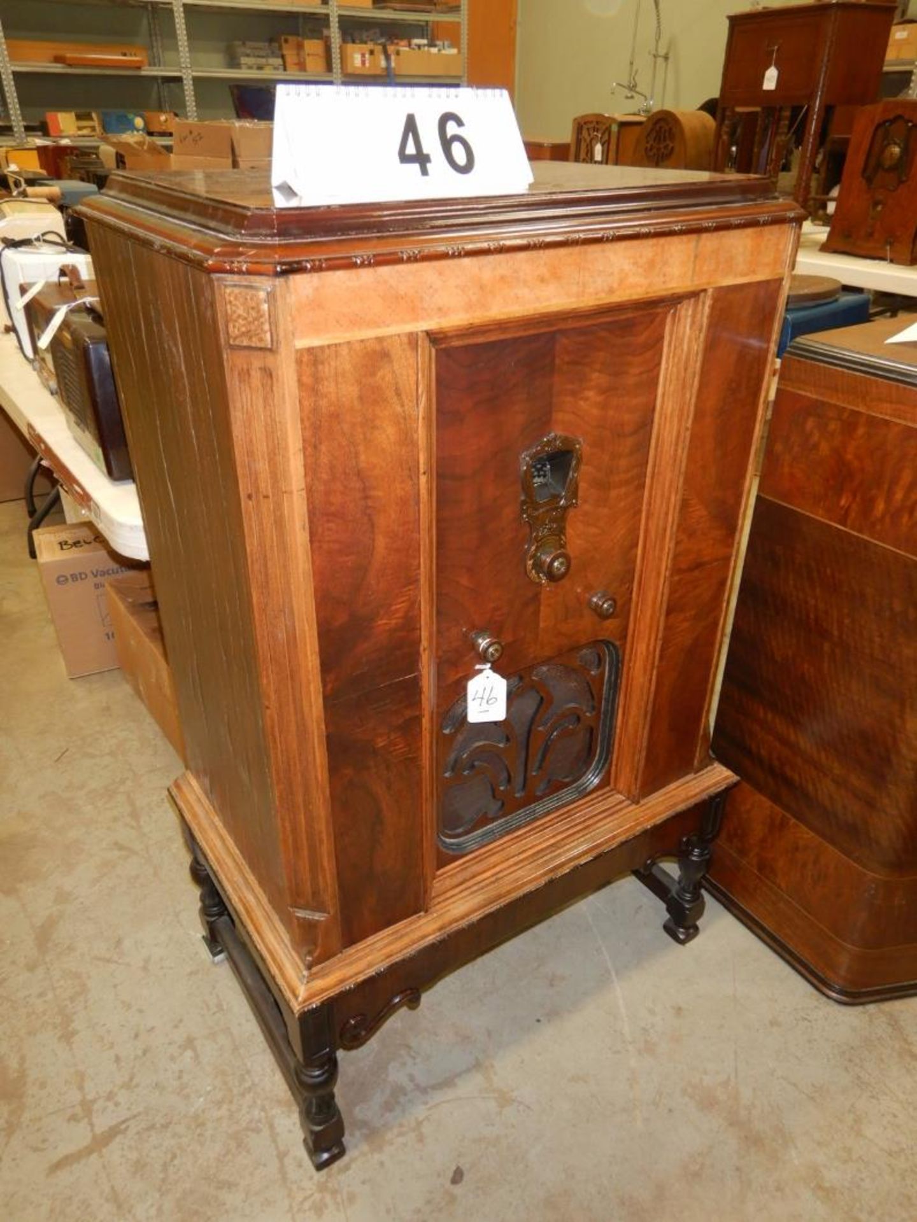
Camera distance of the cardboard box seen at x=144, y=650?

1.63 meters.

